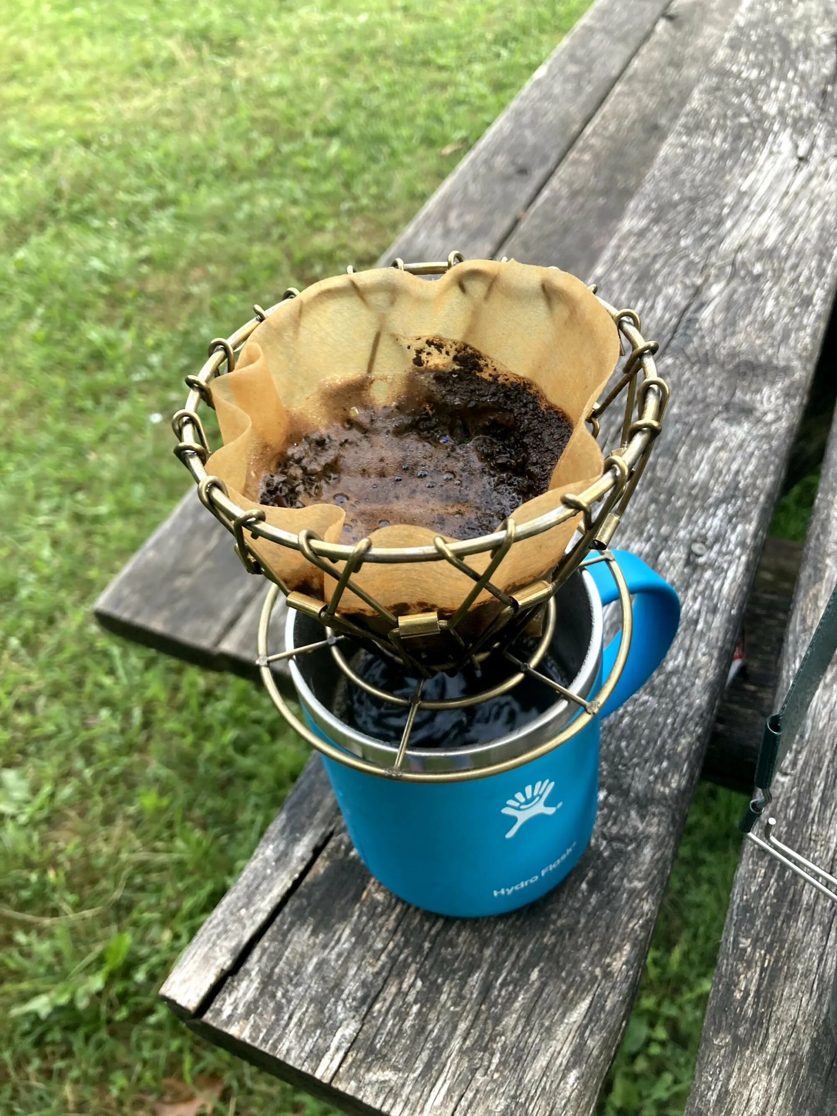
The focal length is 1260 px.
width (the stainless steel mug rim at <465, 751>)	72 mm
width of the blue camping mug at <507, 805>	119 mm
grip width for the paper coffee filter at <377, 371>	119 mm
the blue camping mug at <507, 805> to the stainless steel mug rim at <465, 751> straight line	32 mm
